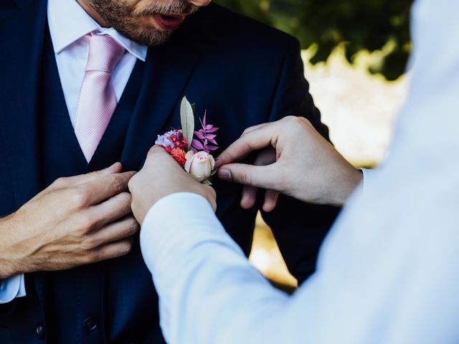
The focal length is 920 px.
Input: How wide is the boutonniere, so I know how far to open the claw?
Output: 0.07 meters
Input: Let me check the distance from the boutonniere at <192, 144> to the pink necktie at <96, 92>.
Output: 0.16 meters
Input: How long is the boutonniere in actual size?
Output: 0.11 meters
